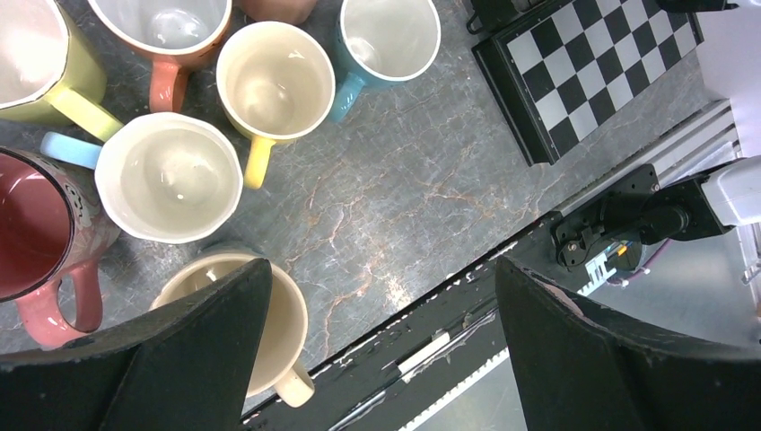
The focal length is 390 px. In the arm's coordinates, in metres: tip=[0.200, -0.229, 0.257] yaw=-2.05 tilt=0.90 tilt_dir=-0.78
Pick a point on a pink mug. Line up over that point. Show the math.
Pink mug: pixel (35, 202)
Going straight down, the gripper lands at: (294, 227)
Error right in the image ≈ -0.200 m
Error up in the image ≈ 0.025 m
Image right, in the arm's axes = (cos(yaw), sin(yaw)) = (cos(-2.05), sin(-2.05)) = (-0.461, -0.887)
Image up, in the arm's axes = (-sin(yaw), cos(yaw)) = (0.887, -0.461)
Move = error right × image right + error up × image up = -0.200 × (-0.461, -0.887) + 0.025 × (0.887, -0.461) = (0.114, 0.166) m
Target = tip + move = (0.200, -0.229) + (0.114, 0.166) = (0.314, -0.063) m
Distance to move = √(0.114² + 0.166²) = 0.201 m
Lined up already (within 0.02 m)? 0.201 ≥ 0.02, so no
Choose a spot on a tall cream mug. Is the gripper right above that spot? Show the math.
Tall cream mug: pixel (275, 78)
Going straight down, the gripper lands at: (294, 227)
Error right in the image ≈ -0.018 m
Error up in the image ≈ 0.135 m
Image right, in the arm's axes = (cos(yaw), sin(yaw)) = (cos(-2.05), sin(-2.05)) = (-0.461, -0.887)
Image up, in the arm's axes = (-sin(yaw), cos(yaw)) = (0.887, -0.461)
Move = error right × image right + error up × image up = -0.018 × (-0.461, -0.887) + 0.135 × (0.887, -0.461) = (0.128, -0.046) m
Target = tip + move = (0.200, -0.229) + (0.128, -0.046) = (0.328, -0.275) m
Distance to move = √(0.128² + (-0.046)²) = 0.136 m
Lined up (within 0.02 m)? 0.136 ≥ 0.02, so no
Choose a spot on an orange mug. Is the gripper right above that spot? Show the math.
Orange mug: pixel (172, 33)
Going straight down, the gripper lands at: (294, 227)
Error right in the image ≈ -0.102 m
Error up in the image ≈ 0.168 m
Image right, in the arm's axes = (cos(yaw), sin(yaw)) = (cos(-2.05), sin(-2.05)) = (-0.461, -0.887)
Image up, in the arm's axes = (-sin(yaw), cos(yaw)) = (0.887, -0.461)
Move = error right × image right + error up × image up = -0.102 × (-0.461, -0.887) + 0.168 × (0.887, -0.461) = (0.196, 0.013) m
Target = tip + move = (0.200, -0.229) + (0.196, 0.013) = (0.396, -0.216) m
Distance to move = √(0.196² + 0.013²) = 0.196 m
Lined up (within 0.02 m)? 0.196 ≥ 0.02, so no
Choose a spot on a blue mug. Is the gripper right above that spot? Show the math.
Blue mug: pixel (387, 30)
Going straight down, the gripper lands at: (294, 227)
Error right in the image ≈ 0.077 m
Error up in the image ≈ 0.180 m
Image right, in the arm's axes = (cos(yaw), sin(yaw)) = (cos(-2.05), sin(-2.05)) = (-0.461, -0.887)
Image up, in the arm's axes = (-sin(yaw), cos(yaw)) = (0.887, -0.461)
Move = error right × image right + error up × image up = 0.077 × (-0.461, -0.887) + 0.180 × (0.887, -0.461) = (0.124, -0.151) m
Target = tip + move = (0.200, -0.229) + (0.124, -0.151) = (0.324, -0.380) m
Distance to move = √(0.124² + (-0.151)²) = 0.195 m
Lined up (within 0.02 m)? 0.195 ≥ 0.02, so no
